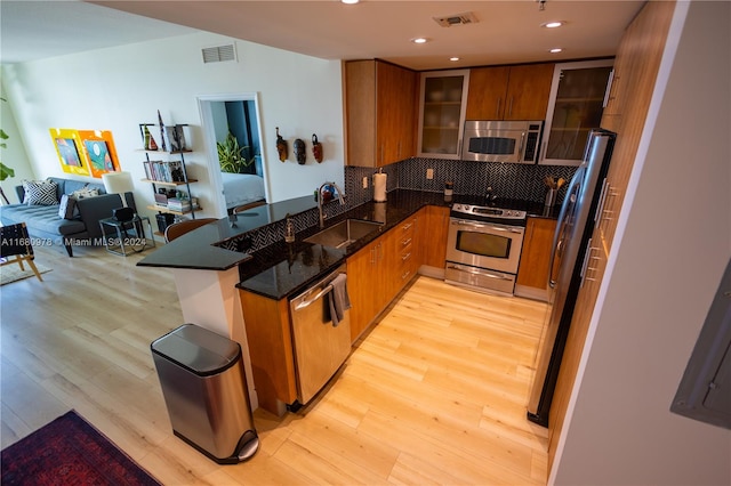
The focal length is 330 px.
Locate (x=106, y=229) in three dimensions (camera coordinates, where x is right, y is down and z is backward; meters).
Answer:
(-4.09, -0.21, -5.16)

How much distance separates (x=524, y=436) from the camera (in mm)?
2008

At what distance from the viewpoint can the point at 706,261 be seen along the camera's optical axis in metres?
0.92

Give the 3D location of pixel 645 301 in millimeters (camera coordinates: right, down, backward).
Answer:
(875, 184, -1019)

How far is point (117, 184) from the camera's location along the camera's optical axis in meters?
4.69

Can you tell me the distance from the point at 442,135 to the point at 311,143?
1502mm

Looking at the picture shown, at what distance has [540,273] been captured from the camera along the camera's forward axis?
335 cm

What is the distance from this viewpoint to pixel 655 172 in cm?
91

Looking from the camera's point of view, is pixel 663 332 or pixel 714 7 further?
pixel 663 332

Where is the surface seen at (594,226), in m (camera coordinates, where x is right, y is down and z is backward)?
(1.15, -0.08, -1.63)

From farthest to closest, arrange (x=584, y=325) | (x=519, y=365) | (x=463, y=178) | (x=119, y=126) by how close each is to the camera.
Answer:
1. (x=119, y=126)
2. (x=463, y=178)
3. (x=519, y=365)
4. (x=584, y=325)

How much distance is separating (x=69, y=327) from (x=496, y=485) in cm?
380

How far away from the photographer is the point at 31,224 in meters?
5.11

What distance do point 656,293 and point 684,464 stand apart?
632mm

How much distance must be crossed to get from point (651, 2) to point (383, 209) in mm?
2434

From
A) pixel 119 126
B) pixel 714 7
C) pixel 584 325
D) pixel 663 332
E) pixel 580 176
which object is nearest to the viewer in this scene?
pixel 714 7

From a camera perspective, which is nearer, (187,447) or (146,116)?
(187,447)

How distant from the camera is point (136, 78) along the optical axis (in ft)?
14.5

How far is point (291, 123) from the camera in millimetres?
3568

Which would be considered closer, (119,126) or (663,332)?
(663,332)

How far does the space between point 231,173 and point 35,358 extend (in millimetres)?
4122

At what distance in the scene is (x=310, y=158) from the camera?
359cm

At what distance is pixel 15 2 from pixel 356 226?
3437mm
